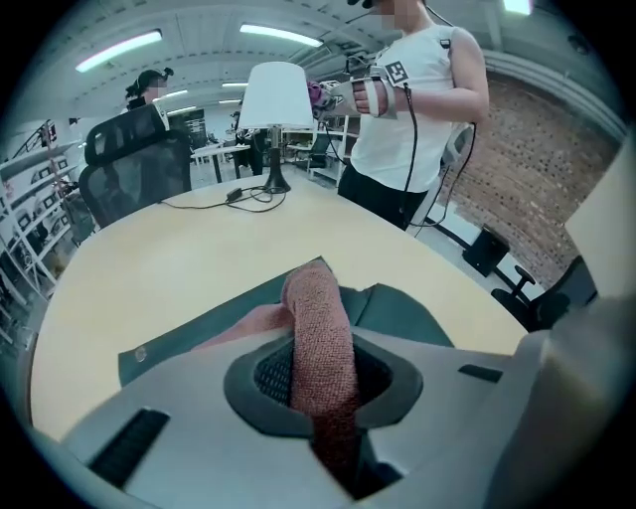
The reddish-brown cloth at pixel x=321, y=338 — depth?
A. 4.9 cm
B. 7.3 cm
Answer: B.
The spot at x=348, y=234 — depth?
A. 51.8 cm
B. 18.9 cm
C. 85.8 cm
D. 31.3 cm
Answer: D.
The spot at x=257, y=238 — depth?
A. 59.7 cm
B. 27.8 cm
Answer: B.
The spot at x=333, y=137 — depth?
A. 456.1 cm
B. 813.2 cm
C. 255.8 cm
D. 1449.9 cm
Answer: C.
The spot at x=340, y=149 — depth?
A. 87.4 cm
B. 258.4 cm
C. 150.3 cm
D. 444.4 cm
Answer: B.
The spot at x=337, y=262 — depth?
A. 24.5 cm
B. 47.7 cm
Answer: A.
